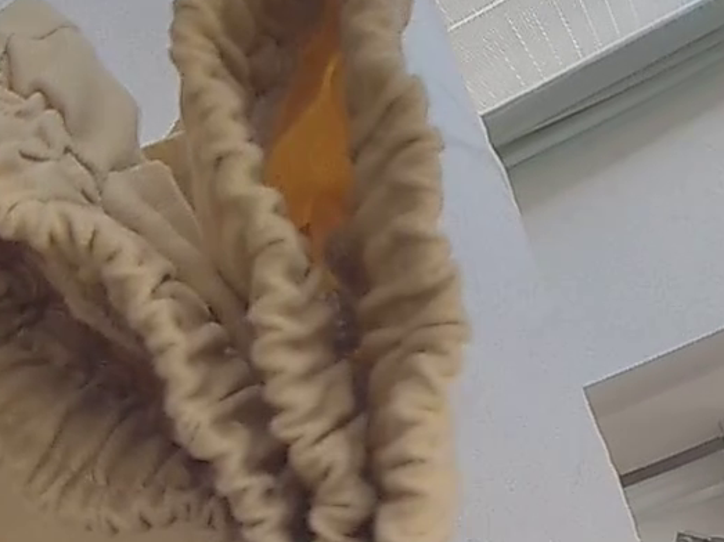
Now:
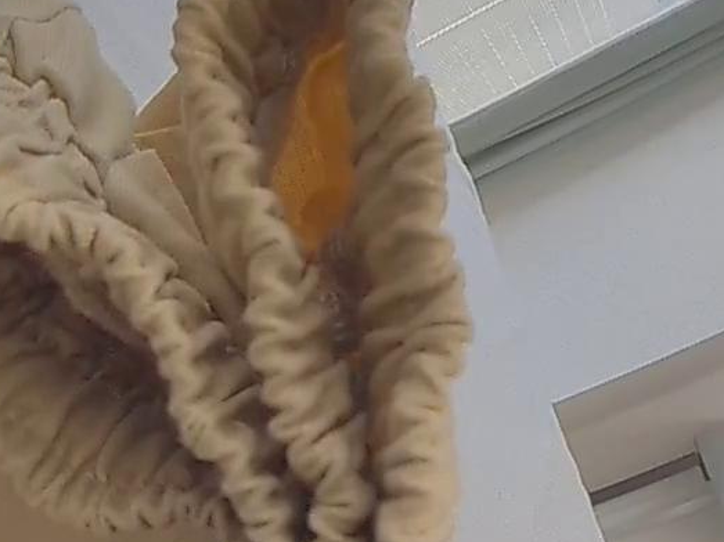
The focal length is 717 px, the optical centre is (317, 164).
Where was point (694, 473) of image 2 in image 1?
[719, 457]
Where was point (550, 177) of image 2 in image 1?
[579, 166]
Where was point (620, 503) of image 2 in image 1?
[650, 485]
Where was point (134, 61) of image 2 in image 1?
hidden
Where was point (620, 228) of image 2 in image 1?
[649, 215]
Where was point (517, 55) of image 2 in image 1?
[547, 46]
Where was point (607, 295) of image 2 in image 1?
[635, 280]
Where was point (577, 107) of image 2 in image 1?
[607, 96]
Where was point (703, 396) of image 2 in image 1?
out of view
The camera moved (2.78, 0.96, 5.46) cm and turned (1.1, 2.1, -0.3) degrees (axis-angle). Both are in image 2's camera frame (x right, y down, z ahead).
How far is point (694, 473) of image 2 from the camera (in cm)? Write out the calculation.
Match in image 1: (719, 457)
Lens distortion: too large to triangulate
Depth: about 210.6 cm
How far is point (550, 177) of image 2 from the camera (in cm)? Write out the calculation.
Match in image 1: (579, 166)
Lens distortion: too large to triangulate
Depth: about 208.7 cm
